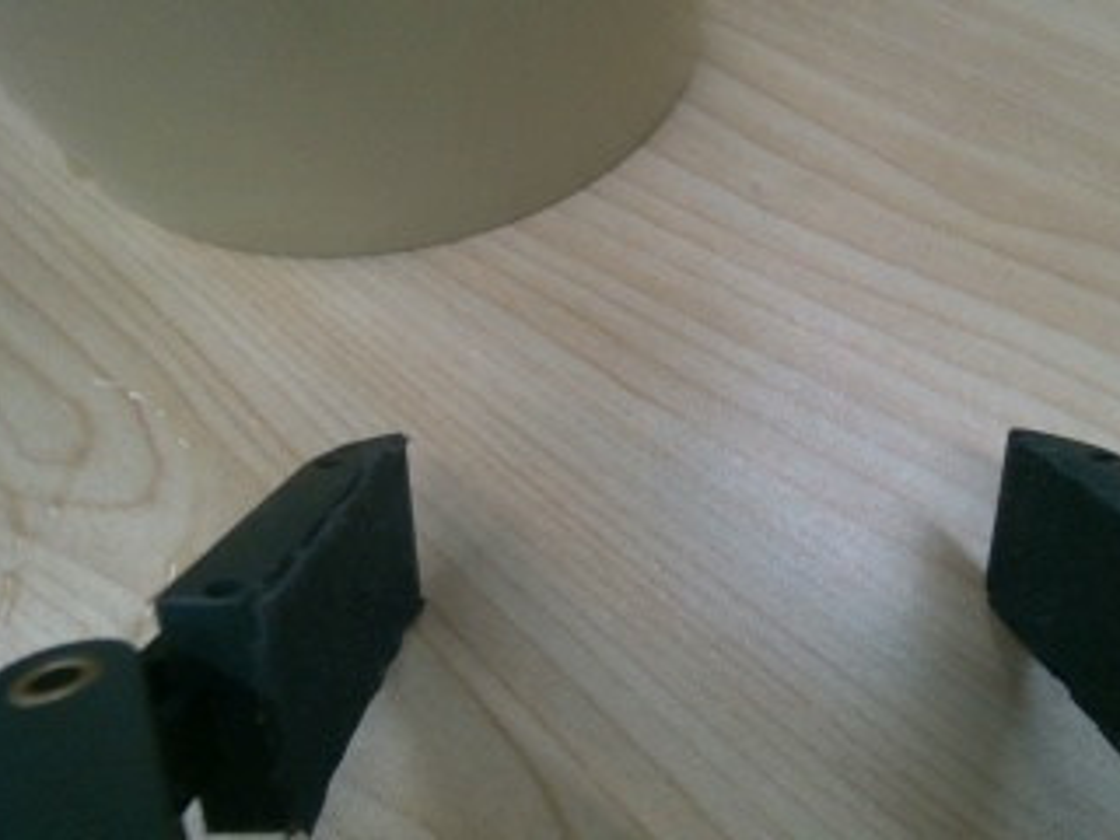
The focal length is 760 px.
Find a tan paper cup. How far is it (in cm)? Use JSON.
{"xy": [299, 127], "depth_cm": 10.4}
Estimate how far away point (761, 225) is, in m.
0.13
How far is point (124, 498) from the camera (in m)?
0.11
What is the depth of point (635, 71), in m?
0.13
